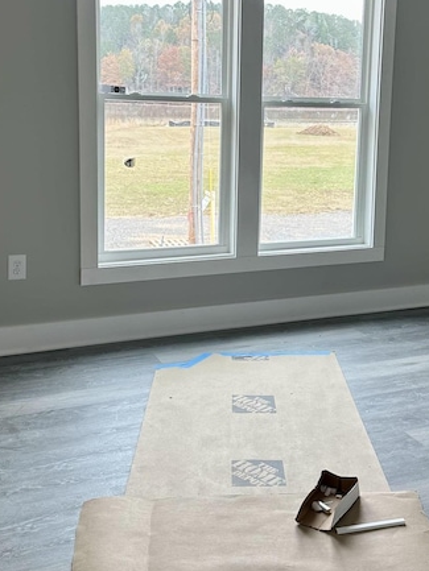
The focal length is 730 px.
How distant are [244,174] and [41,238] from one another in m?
1.14

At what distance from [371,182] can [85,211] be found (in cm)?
175

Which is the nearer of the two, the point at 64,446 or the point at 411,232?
the point at 64,446

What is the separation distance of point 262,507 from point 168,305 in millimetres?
1779

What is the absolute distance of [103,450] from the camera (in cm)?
291

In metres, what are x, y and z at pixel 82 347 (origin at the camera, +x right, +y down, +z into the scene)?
(-0.68, 0.31, 3.96)

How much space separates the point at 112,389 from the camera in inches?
135

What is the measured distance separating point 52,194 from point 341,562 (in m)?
2.31

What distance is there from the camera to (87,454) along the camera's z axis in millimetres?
2881

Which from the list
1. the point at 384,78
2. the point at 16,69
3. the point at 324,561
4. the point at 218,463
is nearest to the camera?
the point at 324,561

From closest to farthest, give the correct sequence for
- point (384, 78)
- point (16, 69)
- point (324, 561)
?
point (324, 561) < point (16, 69) < point (384, 78)

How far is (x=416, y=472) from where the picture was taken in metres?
2.71

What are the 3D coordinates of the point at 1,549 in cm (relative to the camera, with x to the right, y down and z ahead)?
(-62, 77, 235)

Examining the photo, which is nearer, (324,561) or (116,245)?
(324,561)

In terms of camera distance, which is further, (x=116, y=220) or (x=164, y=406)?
(x=116, y=220)

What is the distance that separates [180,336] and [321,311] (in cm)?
91

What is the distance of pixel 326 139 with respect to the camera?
431 centimetres

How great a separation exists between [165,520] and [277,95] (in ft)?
8.26

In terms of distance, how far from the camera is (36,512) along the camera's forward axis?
2.52m

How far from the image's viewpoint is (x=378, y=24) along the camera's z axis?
165 inches

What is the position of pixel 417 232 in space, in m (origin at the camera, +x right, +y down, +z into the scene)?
(1.31, -0.34, 4.63)

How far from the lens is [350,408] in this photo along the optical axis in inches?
127

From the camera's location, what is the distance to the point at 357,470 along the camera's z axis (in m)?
2.73
